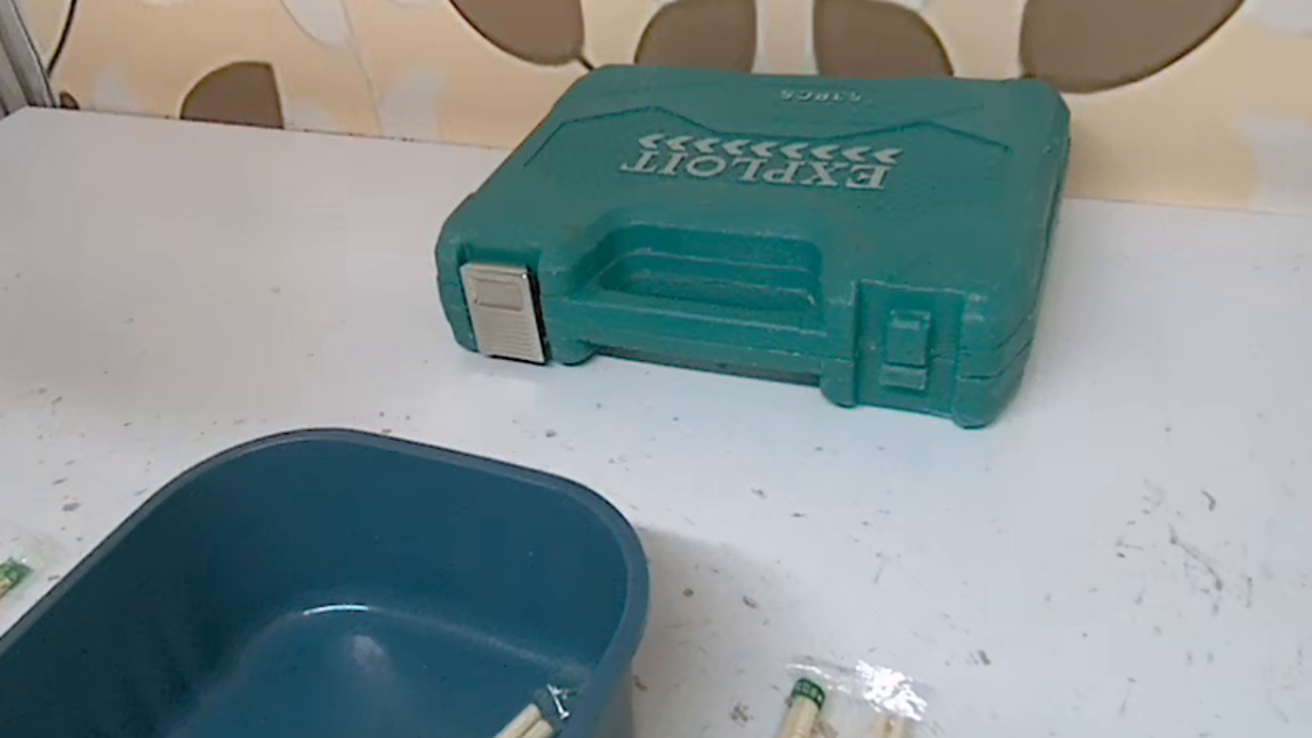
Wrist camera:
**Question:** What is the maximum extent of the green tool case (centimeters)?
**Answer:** 23.7 centimetres.

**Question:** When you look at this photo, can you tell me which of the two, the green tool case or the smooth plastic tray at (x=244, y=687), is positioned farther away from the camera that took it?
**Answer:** The green tool case lies farther out.

